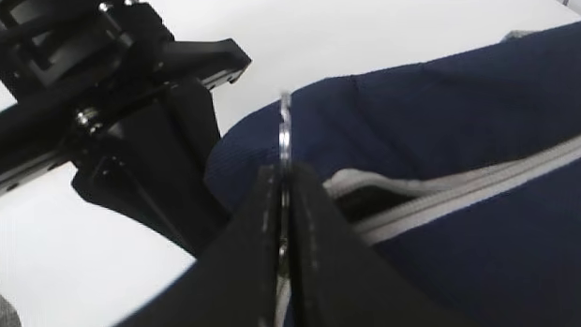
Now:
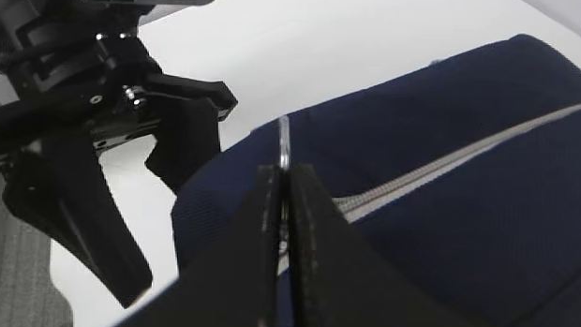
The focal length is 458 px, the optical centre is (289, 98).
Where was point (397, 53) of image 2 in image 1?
[372, 27]
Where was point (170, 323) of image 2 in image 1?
on the gripper
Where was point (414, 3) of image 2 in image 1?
out of view
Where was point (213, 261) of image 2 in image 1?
on the gripper
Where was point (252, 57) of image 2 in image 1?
[215, 31]
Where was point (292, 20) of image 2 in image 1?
out of view
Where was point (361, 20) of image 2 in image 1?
out of view
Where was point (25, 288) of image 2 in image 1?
out of view
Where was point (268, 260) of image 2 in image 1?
on the gripper
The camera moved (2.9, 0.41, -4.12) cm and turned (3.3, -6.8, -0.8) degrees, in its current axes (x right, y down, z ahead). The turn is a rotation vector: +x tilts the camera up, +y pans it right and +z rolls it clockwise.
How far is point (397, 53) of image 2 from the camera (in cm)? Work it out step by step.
Match in image 1: (372, 27)
Lens distortion: small
With the camera's turn undone = (372, 27) rotated by (-3.3, 6.8, 0.8) degrees = (430, 54)
Disparity in x = 430 - 397 = 33 px
Pixels from centre = 430 - 289 = 141 px
Depth = (focal length × move right - pixels from centre × move ahead) / disparity = (458 × 2.9 - 141 × (-4.12)) / 33 = (1328.2 - (-580.92)) / 33 = 1909.12 / 33 = 57.9 cm
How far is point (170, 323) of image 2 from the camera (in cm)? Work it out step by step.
Match in image 1: it moves with the camera, so can't triangulate
Depth by eye ≈ 5.8 cm
